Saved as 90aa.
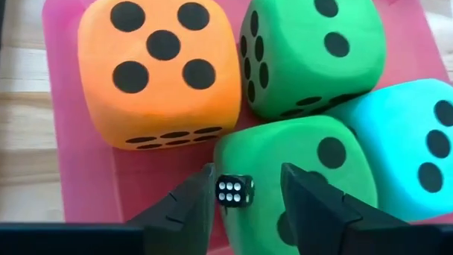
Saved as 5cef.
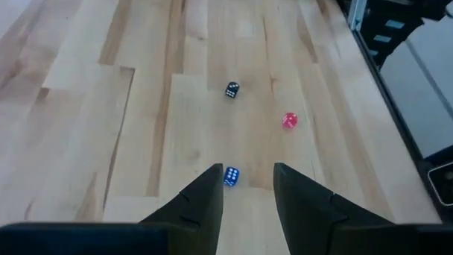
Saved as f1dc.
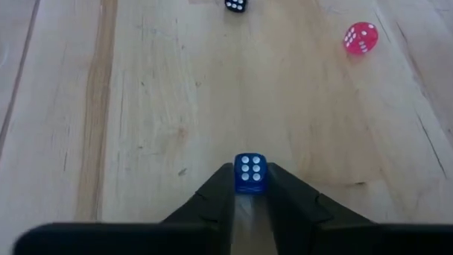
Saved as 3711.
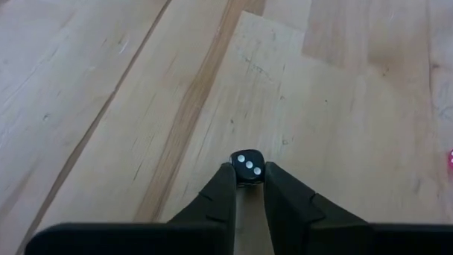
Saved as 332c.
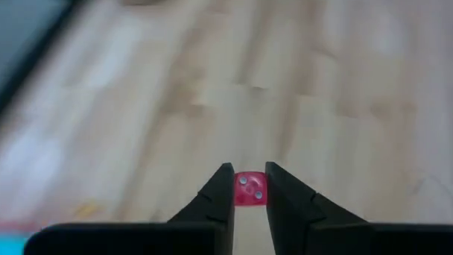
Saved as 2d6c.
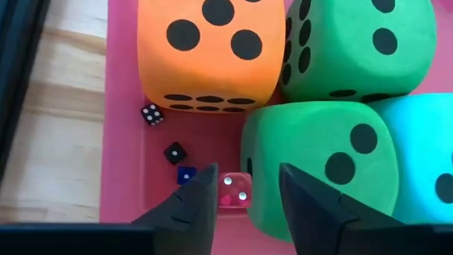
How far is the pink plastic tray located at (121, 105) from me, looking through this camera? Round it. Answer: 19 centimeters
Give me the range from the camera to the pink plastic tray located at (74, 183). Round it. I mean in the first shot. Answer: 18 centimeters
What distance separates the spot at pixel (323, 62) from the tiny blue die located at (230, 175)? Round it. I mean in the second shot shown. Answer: 26 centimeters
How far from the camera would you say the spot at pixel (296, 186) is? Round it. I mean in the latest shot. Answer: 8 centimeters
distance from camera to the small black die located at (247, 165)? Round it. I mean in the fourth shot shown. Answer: 10 centimeters
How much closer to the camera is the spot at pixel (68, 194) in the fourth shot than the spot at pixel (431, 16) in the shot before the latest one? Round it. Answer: 25 centimeters
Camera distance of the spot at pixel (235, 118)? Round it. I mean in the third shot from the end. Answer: 12 centimeters
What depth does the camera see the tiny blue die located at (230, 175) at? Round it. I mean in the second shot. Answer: 23 centimeters
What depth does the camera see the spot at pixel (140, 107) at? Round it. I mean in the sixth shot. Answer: 19 centimeters
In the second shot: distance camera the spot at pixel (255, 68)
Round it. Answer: 34 centimeters
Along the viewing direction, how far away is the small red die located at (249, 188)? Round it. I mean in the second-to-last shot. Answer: 10 centimeters
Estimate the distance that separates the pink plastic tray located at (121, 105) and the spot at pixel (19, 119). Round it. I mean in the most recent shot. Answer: 7 centimeters
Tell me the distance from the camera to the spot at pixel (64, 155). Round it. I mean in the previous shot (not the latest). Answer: 31 centimeters
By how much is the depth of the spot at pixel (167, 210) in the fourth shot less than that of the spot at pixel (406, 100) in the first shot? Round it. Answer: 4 centimeters
